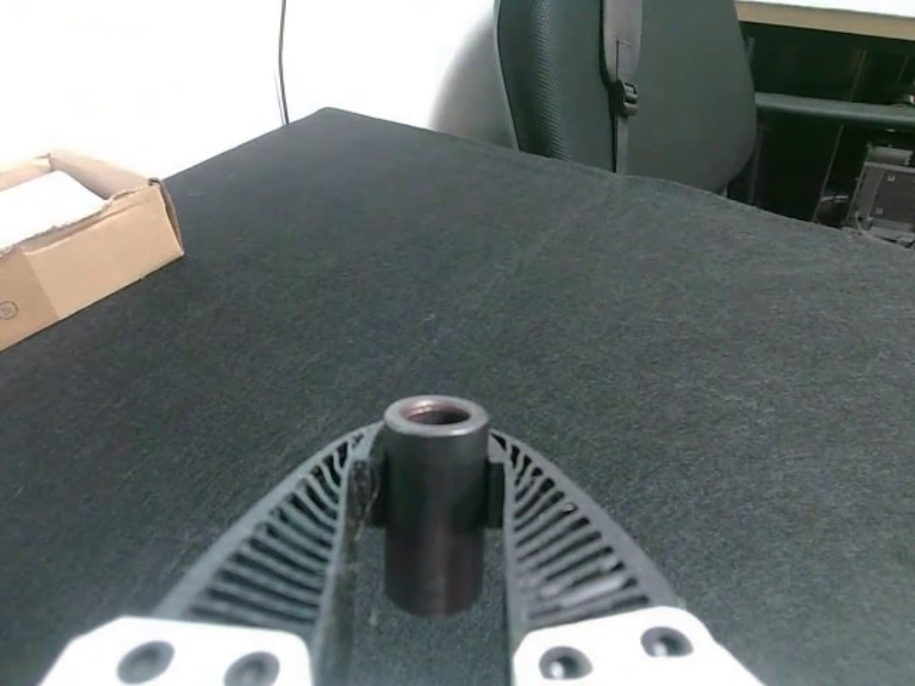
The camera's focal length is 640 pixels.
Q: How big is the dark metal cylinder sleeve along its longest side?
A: It's 42 millimeters long.
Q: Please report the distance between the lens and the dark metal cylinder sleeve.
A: Its depth is about 117 millimeters.
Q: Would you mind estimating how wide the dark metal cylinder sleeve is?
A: Around 19 millimeters across.
